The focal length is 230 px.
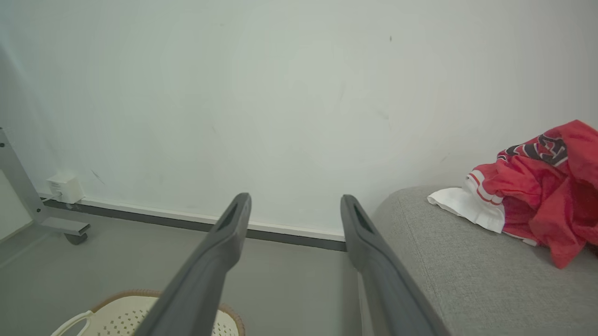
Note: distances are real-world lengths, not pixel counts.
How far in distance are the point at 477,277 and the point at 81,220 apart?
45.57 inches

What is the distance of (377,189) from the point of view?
612 mm

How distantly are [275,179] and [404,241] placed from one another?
0.395 m

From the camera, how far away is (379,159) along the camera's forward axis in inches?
22.41

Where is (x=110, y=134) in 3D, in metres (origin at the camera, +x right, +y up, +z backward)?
(-0.564, 0.155, -0.662)

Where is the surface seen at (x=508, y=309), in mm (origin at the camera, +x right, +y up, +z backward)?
(210, -124, -211)

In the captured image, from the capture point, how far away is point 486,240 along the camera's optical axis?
287mm

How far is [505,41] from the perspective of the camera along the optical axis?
1.338 feet

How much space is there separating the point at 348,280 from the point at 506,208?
0.446 m

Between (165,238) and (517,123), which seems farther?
(165,238)

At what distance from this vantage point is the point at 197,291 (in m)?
0.063

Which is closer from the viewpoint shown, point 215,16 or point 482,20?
point 482,20

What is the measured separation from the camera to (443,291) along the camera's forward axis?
0.250m

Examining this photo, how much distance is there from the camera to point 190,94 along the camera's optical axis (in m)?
0.566

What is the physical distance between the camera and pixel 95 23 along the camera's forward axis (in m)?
0.513

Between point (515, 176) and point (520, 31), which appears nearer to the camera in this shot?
point (515, 176)

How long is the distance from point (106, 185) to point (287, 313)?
0.746 meters
